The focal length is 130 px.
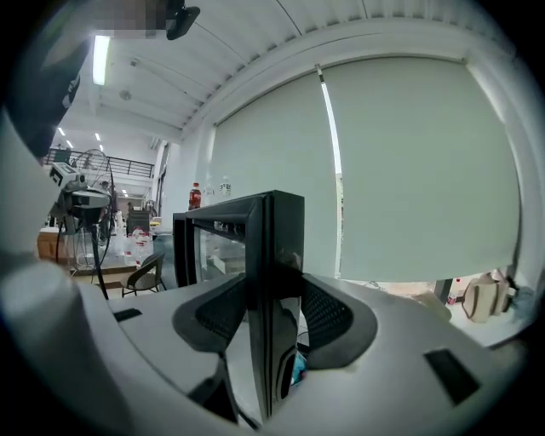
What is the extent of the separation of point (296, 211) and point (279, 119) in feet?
4.558

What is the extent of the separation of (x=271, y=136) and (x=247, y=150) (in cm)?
33.3

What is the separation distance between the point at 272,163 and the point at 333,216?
0.725 m

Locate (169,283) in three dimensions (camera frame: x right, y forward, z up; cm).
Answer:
(-137.1, 126.2, -91.4)

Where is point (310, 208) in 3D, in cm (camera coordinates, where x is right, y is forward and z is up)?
(25.8, 94.8, 3.9)

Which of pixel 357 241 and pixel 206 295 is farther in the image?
pixel 357 241

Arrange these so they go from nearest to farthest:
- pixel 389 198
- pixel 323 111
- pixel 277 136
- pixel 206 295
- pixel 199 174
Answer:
pixel 206 295, pixel 389 198, pixel 323 111, pixel 277 136, pixel 199 174

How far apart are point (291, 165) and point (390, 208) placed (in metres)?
0.795

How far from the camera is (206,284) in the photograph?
0.081 meters

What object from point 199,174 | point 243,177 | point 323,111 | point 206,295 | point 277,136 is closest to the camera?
point 206,295

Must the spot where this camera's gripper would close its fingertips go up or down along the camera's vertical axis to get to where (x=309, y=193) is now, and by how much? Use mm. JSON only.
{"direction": "up", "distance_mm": 203}

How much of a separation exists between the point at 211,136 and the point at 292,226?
7.778ft

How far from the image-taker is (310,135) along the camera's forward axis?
953 millimetres

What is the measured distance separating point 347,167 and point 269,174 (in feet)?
2.184

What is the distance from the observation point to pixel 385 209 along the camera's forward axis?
666 millimetres

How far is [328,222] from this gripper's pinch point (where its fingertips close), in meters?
0.850

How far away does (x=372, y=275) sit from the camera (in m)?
0.681

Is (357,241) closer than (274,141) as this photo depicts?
Yes

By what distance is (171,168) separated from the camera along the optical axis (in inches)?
100.54

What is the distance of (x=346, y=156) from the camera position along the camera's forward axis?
80.1 cm

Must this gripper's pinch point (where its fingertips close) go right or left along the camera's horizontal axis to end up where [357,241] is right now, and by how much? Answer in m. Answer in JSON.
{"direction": "right", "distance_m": 0.540}

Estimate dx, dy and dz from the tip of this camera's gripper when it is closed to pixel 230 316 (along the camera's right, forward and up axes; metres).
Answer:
(-0.028, -0.027, -0.025)

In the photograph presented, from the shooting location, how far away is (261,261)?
3.67 inches

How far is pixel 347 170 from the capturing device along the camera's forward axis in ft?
2.629

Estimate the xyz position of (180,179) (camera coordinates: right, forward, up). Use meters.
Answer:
(-1.789, 2.039, 0.638)

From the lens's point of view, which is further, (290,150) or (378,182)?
(290,150)

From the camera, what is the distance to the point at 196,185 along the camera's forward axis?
0.612m
